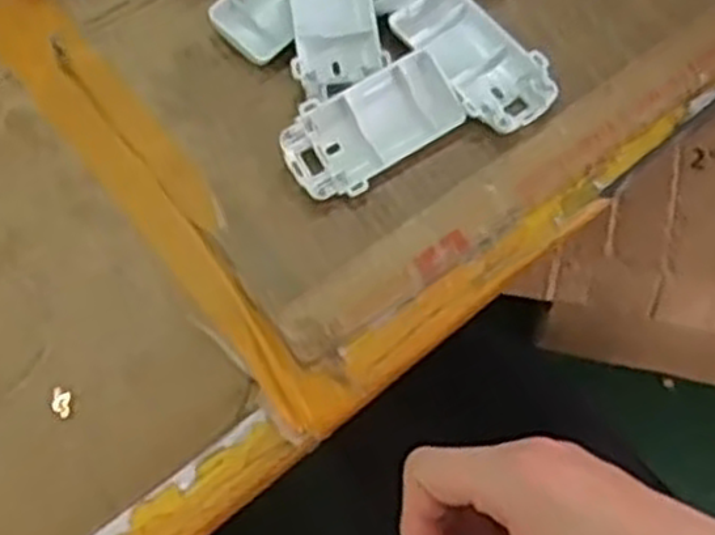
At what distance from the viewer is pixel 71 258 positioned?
1.615ft

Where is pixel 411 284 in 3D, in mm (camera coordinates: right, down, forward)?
(27, 8, 488)

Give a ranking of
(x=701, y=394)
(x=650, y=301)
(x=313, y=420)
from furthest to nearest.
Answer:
(x=701, y=394), (x=650, y=301), (x=313, y=420)

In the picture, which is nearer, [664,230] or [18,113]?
[18,113]

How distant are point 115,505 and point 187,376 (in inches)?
2.66

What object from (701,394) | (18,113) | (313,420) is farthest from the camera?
(701,394)

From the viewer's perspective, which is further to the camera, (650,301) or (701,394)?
(701,394)

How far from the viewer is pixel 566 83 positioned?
1.743ft

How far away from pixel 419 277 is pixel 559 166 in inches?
3.76

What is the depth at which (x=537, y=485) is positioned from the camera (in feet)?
1.160

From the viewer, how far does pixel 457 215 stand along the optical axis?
0.500 m

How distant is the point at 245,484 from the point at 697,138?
697 millimetres

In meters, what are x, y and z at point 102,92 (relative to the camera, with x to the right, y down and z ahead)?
(-0.137, -0.095, 0.520)

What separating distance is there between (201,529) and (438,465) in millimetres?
137

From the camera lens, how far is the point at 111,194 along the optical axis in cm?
50.3

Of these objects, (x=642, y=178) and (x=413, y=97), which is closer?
(x=413, y=97)

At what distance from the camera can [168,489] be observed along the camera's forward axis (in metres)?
0.457

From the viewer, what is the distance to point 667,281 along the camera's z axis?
0.949 meters

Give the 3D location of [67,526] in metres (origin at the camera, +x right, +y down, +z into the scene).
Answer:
(-0.134, 0.119, 0.451)

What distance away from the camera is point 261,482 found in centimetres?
46.3

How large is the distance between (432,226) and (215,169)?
0.117m

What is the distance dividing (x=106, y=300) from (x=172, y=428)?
73 mm

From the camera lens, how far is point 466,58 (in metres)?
0.531
